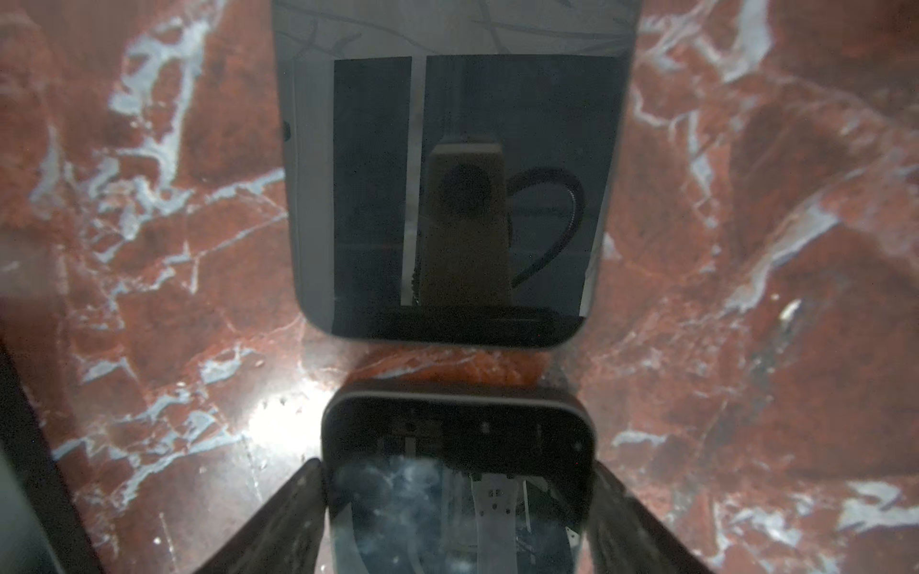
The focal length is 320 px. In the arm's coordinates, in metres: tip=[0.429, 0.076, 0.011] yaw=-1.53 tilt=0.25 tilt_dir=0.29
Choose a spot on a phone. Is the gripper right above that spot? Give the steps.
Phone: pixel (457, 471)
Spot straight below the gripper: (443, 474)
Gap right in the image: about 0.004 m
Gap up in the image: about 0.009 m
Image right, in the arm's axes = (cos(yaw), sin(yaw)) = (cos(-1.53), sin(-1.53)) = (0.041, -0.999)
Image up, in the arm's axes = (-sin(yaw), cos(yaw)) = (0.999, 0.041)
Move = gap right * image right + gap up * image up = 0.004 * (0.041, -0.999) + 0.009 * (0.999, 0.041) = (0.009, -0.004) m
Goal = tip + move = (0.429, 0.076) + (0.009, -0.004) = (0.438, 0.072) m
Distance to move = sqrt(0.009^2 + (-0.004)^2) = 0.010 m
Lined up (within 0.02 m)? 0.010 < 0.02, so yes
